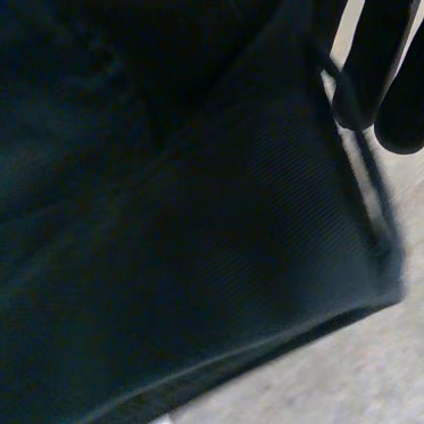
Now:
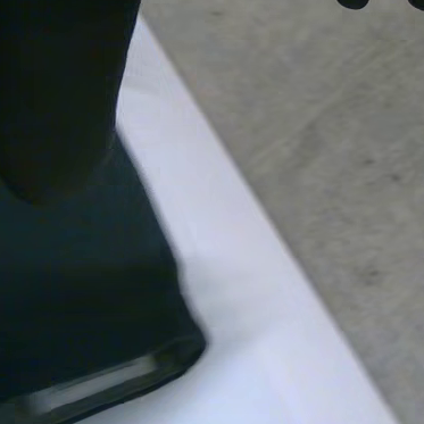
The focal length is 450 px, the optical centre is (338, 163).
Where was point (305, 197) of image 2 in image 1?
[213, 420]
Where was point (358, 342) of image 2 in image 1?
out of view
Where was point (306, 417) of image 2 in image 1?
out of view
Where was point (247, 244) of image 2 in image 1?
out of view
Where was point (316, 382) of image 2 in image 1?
out of view
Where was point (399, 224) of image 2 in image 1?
out of view
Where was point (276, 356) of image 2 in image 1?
out of view
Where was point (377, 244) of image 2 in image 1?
out of view
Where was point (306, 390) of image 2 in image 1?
out of view
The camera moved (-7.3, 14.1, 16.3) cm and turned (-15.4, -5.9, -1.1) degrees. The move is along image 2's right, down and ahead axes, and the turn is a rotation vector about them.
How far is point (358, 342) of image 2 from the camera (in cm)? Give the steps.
Same point in image 1: out of view, so can't triangulate
Depth by eye ≈ 54.1 cm
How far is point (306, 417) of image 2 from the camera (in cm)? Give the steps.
Same point in image 1: out of view, so can't triangulate
Depth by eye ≈ 43.2 cm
